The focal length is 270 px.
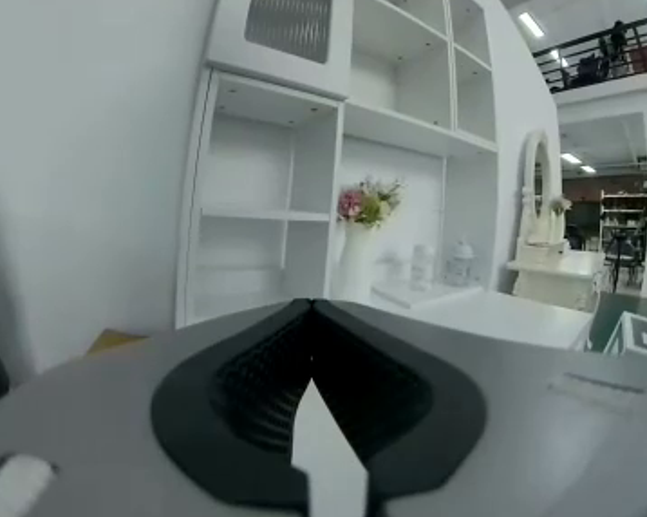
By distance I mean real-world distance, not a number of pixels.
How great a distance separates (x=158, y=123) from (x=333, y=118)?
42.0cm

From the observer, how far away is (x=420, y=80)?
735 millimetres

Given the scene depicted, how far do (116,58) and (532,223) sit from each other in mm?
2080

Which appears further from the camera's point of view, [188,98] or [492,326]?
[492,326]

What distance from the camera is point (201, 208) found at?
0.422 metres

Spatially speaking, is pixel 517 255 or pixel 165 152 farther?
pixel 517 255

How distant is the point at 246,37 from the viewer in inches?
14.06

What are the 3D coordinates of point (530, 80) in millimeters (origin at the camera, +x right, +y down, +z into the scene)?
(1570, -1180, 1449)

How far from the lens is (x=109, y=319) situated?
0.582 meters

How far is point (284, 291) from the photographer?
75.7 centimetres

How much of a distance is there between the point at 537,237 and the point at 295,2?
1.853 meters

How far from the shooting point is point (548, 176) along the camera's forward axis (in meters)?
1.602

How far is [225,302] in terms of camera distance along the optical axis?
65.1 cm

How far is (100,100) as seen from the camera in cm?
44.2

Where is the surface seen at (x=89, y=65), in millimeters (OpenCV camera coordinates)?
(-561, -413, 401)

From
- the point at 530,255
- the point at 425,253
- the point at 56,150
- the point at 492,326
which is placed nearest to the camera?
the point at 56,150

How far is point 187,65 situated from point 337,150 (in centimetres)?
44.5

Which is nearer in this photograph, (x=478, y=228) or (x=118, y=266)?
(x=118, y=266)

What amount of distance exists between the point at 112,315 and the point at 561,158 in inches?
124.31

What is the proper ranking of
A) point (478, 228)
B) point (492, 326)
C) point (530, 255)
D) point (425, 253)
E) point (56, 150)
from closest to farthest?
1. point (56, 150)
2. point (492, 326)
3. point (425, 253)
4. point (478, 228)
5. point (530, 255)

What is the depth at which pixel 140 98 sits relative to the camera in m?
0.484

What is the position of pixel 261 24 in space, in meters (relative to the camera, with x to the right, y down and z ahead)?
(-0.112, -0.414, 0.362)

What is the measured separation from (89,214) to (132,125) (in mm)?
234
